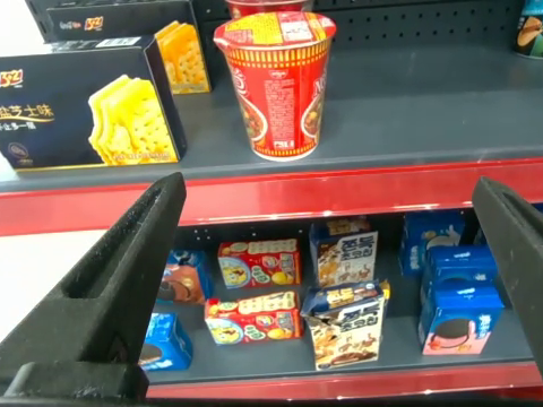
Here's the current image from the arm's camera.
As for the spot at <175, 305> and the spot at <325, 71>, the farther away is the spot at <175, 305>.
The spot at <2, 86> and the spot at <475, 288> differ in depth, and the closer of them is the spot at <2, 86>.
As the crow flies, the spot at <511, 68> to the spot at <264, 277> is 525 millimeters.
